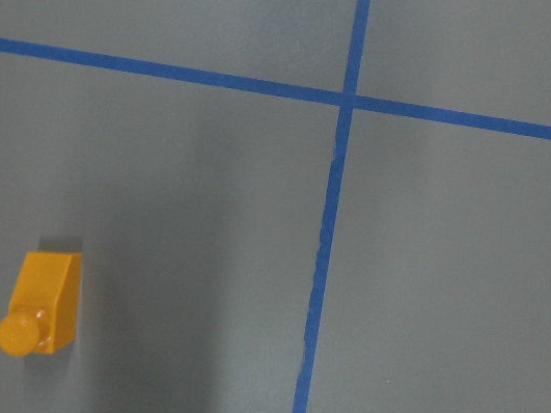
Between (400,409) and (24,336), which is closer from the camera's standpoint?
(24,336)

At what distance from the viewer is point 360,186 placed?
35.3 centimetres

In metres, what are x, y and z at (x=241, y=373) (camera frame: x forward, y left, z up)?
(0.350, 0.025, -0.120)

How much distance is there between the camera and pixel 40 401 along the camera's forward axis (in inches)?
13.68

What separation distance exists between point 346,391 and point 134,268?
17.8 centimetres

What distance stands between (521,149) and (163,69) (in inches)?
10.71

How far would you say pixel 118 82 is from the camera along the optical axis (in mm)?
350

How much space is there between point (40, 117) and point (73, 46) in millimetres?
57

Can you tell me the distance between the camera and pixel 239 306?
1.150ft

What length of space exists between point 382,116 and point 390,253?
3.99 inches

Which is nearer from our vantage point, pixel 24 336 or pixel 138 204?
pixel 24 336

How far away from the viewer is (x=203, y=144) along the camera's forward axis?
351 mm

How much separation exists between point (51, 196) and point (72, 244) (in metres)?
0.038

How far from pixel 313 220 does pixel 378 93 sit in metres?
0.105

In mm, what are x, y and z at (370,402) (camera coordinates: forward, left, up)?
(352, -69, -142)

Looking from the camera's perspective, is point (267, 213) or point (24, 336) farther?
point (267, 213)

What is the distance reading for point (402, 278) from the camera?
0.353 m

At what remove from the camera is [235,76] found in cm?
35.1

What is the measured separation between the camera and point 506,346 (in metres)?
0.354

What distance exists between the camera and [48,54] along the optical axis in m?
0.349

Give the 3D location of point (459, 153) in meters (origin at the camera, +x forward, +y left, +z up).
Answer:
(0.354, -0.136, 0.040)
